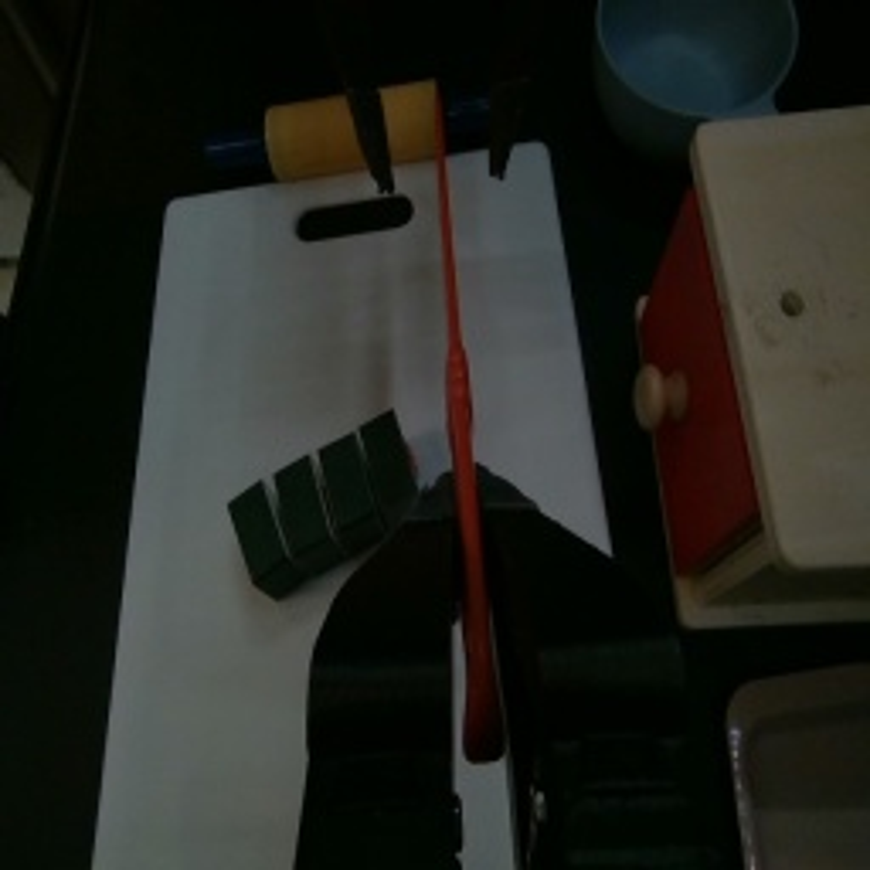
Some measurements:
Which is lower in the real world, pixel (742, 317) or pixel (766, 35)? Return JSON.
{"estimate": "pixel (766, 35)"}

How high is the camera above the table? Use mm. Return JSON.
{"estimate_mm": 286}

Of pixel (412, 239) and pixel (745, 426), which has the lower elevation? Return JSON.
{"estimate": "pixel (412, 239)"}

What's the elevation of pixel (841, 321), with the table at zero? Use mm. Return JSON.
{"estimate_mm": 103}

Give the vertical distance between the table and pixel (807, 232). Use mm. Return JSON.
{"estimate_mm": 103}

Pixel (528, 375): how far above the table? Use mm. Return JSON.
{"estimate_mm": 0}

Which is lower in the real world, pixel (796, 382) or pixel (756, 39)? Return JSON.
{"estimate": "pixel (756, 39)"}

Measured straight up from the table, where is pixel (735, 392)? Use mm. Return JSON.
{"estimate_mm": 94}

